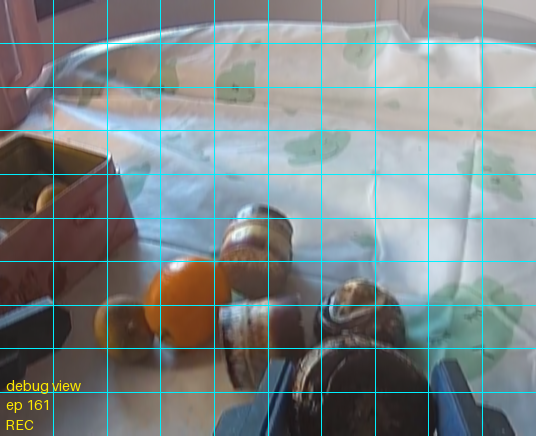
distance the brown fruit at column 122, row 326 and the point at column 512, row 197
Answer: 226 millimeters.
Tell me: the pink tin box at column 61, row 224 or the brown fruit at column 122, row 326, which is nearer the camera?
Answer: The brown fruit.
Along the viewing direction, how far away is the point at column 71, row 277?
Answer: 219 millimeters.
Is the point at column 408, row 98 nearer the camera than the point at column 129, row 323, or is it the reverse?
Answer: The point at column 129, row 323.
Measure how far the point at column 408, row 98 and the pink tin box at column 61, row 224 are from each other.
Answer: 266 millimeters.
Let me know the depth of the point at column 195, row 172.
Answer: 285 millimeters.
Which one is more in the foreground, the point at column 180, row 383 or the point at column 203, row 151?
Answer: The point at column 180, row 383.
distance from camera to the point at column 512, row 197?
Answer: 232 millimeters.
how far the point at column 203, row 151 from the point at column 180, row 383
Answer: 199 millimeters.
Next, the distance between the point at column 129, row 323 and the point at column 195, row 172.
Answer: 139 millimeters.
